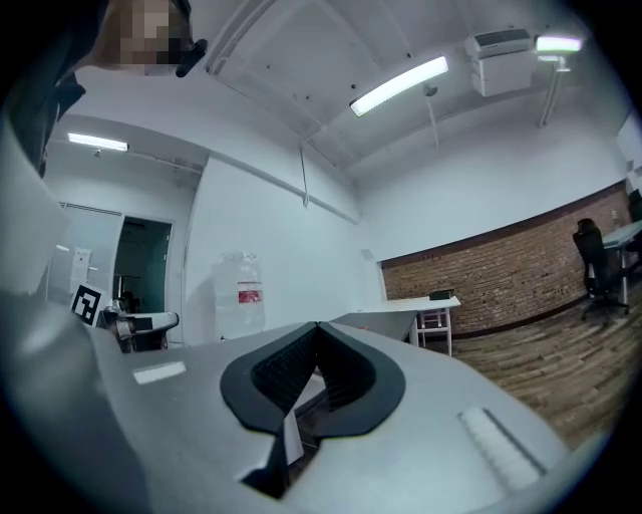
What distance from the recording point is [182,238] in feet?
6.243

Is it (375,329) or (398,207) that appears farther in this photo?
(398,207)

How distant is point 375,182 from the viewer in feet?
7.682

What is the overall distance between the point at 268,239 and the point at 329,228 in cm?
83.3

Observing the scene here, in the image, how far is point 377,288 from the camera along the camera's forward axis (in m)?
2.108

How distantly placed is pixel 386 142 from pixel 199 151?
229.0 centimetres

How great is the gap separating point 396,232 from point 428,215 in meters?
0.503

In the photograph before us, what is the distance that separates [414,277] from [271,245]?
1942mm

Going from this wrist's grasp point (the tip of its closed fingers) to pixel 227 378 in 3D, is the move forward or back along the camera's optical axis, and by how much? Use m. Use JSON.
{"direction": "back", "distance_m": 0.065}

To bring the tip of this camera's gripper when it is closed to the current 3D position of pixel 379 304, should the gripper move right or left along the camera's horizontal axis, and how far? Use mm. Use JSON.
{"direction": "right", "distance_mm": 750}

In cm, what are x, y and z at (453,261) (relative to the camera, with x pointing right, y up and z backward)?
(173.2, -15.6, -162.1)

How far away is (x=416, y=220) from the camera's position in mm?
1883

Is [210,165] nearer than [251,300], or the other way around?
[251,300]

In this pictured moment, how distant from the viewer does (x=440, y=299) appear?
1299 millimetres

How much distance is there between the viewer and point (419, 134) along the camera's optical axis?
1597mm

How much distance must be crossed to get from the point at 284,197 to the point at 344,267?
3.406 feet

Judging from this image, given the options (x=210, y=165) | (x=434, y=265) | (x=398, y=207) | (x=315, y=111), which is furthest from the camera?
(x=398, y=207)

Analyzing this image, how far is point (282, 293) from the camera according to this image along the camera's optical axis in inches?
42.97

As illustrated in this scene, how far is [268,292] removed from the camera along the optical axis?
3.309 ft

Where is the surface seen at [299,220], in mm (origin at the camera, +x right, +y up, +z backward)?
(-206, 275, -1408)

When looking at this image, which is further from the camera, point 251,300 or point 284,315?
point 284,315

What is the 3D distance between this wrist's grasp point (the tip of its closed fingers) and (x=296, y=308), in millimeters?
1137

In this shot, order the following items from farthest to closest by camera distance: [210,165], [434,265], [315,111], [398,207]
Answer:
[398,207] → [434,265] → [315,111] → [210,165]

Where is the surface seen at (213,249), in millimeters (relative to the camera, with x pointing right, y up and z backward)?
(-635, 1, -786)

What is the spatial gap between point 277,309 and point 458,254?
7.236ft

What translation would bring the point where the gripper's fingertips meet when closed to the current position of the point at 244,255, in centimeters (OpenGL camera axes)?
(-34.9, 2.6, -55.4)

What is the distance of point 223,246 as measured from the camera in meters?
0.835
